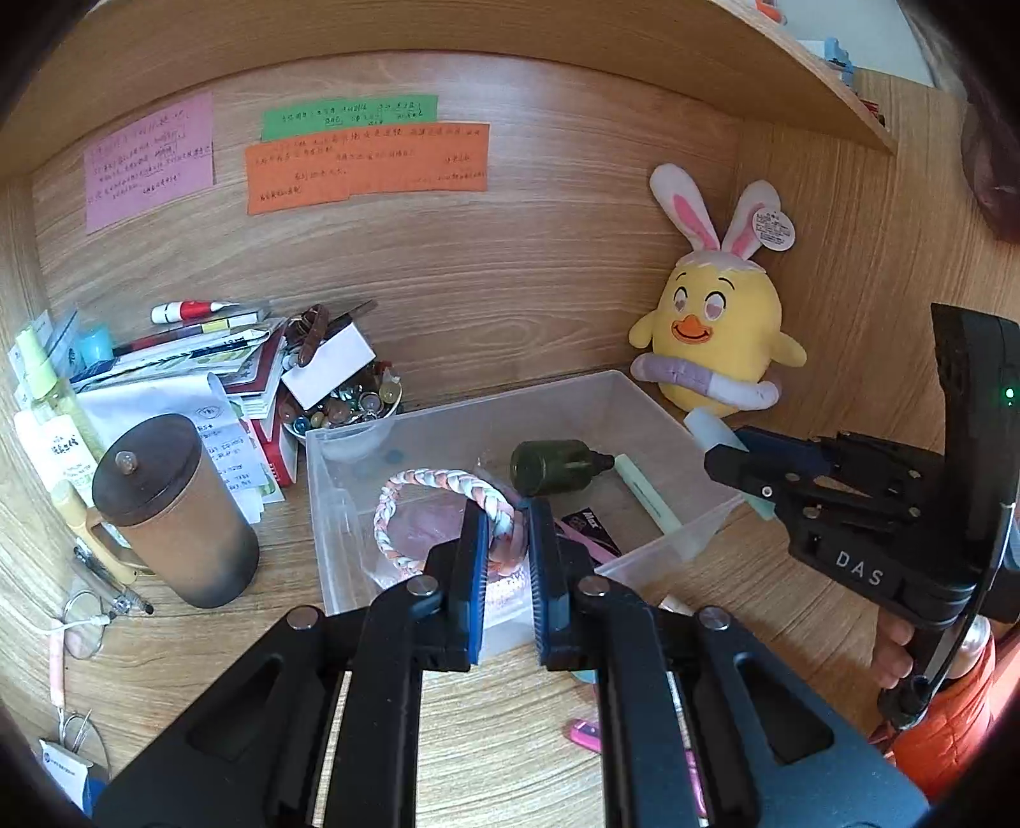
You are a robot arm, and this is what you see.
Rebuilding this photo as paper cutout layers, should the brown canister be placed in front of the dark green bottle near x=543, y=467? yes
If the image is given a quarter turn clockwise, would the dark green bottle near x=543, y=467 end up below or above the brown canister? below
To crop the brown canister out of this picture while leaving the dark green bottle near x=543, y=467 in, which edge, left or right, should the crop come from? left
Suppose a person claims the dark green bottle near x=543, y=467 is farther from the lens than the brown canister. Is that person right or wrong? right
